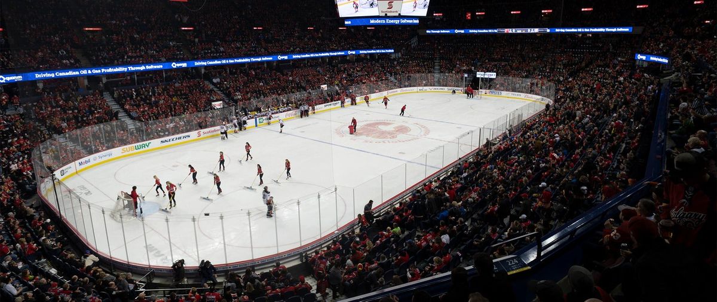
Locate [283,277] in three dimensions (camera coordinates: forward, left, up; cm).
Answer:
(1096, 185, -311)

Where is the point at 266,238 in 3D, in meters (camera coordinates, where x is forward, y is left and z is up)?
(14.52, 3.02, -2.87)

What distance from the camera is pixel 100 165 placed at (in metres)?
23.9

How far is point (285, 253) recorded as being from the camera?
44.3 ft

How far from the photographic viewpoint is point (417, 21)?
156ft

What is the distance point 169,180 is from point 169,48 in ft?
74.0

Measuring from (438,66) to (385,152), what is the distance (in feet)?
122

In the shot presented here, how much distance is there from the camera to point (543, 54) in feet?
174

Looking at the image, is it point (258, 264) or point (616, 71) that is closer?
point (258, 264)

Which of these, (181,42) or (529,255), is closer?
(529,255)

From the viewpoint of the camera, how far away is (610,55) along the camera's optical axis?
154 feet

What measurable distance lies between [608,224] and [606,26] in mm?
50775

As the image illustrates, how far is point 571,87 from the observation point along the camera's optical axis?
3706cm

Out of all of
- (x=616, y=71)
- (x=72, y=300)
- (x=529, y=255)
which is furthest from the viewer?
(x=616, y=71)

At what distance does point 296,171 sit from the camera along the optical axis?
22094 mm

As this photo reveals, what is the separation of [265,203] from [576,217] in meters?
12.4

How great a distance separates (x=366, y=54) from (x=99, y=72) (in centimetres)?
3201

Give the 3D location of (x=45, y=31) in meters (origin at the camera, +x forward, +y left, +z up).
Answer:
(33.31, 23.47, 8.92)

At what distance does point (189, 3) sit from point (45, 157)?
30380mm

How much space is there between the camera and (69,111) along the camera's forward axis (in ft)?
91.5

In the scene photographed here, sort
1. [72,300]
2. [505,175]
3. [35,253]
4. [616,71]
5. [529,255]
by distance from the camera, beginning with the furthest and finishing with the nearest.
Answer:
[616,71], [505,175], [35,253], [72,300], [529,255]

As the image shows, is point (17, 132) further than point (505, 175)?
Yes

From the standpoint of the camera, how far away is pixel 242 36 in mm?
47281
